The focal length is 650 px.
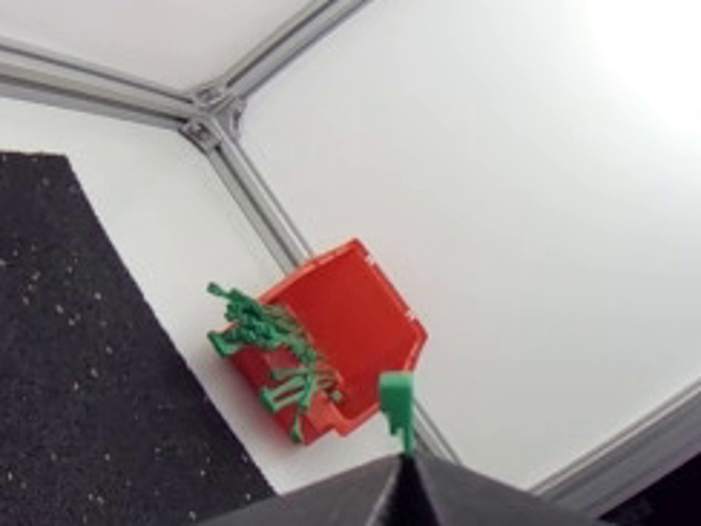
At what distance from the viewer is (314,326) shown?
30.27 inches

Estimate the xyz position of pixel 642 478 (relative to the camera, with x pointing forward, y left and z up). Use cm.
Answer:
(75.4, -37.7, -28.0)

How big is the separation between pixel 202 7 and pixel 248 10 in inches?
3.16

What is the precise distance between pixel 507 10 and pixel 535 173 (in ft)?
0.736

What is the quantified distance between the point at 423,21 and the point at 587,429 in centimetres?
59.3

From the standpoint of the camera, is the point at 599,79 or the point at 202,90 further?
the point at 202,90

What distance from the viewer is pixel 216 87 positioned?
0.870 m

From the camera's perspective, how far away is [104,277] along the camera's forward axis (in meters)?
0.494

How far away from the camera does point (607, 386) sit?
0.804 meters

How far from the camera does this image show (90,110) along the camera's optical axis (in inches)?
25.98

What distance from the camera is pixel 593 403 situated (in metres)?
0.810

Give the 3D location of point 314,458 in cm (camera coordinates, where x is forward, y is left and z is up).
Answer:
(61.9, 3.7, -19.1)

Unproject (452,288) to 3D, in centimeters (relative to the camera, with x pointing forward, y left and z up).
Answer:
(85.0, -13.4, -3.4)

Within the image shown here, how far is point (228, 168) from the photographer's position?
0.884m

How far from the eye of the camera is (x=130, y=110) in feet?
2.389

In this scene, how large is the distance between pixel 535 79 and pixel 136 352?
1.973ft

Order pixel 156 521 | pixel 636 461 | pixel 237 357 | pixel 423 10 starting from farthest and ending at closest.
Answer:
pixel 423 10
pixel 636 461
pixel 237 357
pixel 156 521

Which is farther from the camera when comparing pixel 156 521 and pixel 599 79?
pixel 599 79

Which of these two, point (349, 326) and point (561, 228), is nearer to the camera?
point (349, 326)

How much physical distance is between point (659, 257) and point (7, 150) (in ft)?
2.443

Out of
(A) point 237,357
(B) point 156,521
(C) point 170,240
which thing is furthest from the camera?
(C) point 170,240

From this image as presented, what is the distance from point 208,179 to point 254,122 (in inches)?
4.81

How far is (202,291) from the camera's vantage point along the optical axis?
0.645 m
